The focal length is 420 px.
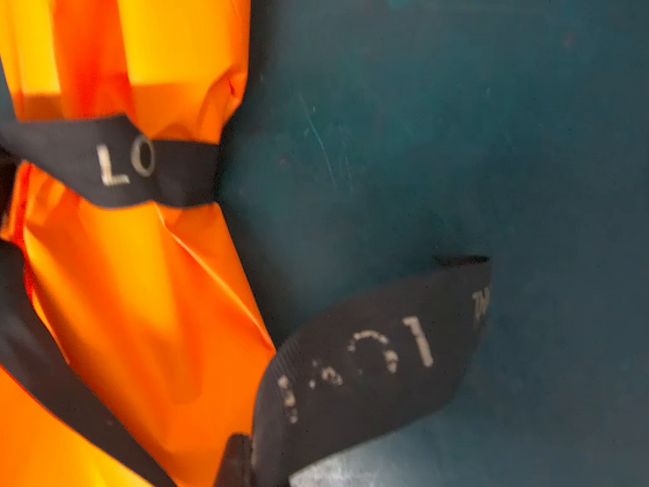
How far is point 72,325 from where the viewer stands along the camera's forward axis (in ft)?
0.41

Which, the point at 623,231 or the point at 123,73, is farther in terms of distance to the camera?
the point at 623,231

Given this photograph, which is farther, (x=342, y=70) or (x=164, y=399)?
(x=342, y=70)

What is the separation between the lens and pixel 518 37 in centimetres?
18.0

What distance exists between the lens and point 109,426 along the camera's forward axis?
0.393ft

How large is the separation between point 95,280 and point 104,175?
37mm

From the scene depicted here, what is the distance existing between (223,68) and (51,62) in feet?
0.20

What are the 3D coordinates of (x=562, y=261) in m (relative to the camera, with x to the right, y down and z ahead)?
(0.083, 0.005, 0.172)

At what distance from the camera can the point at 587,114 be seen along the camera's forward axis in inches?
6.94

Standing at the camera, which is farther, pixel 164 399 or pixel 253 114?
pixel 253 114

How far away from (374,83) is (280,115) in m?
0.04

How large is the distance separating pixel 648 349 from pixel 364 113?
0.12 metres

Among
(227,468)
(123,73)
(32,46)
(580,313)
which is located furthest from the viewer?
(580,313)

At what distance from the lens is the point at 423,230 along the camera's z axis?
0.17 meters

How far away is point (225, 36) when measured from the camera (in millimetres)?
154

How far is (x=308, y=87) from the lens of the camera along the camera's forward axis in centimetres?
18.2

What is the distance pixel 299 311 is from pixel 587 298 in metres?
0.10

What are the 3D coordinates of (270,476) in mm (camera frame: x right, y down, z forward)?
(-10, 39, 77)

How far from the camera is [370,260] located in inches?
6.91

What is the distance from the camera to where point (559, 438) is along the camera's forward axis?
16.8cm

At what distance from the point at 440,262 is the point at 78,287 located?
0.432 feet

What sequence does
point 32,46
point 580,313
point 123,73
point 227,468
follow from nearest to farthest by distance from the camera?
1. point 227,468
2. point 32,46
3. point 123,73
4. point 580,313

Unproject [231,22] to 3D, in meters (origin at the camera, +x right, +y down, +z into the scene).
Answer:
(-0.036, -0.080, 0.155)
